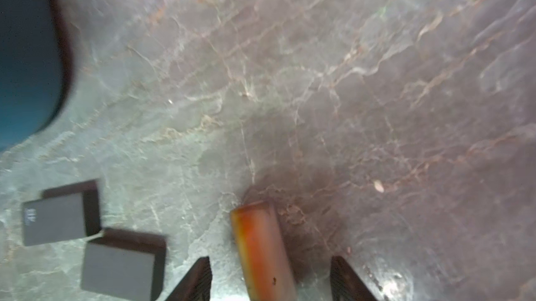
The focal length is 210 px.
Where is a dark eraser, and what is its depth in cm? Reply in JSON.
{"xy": [124, 266], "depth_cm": 11.4}
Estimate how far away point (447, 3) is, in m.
0.103
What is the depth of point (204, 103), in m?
0.122
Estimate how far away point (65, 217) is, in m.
0.122
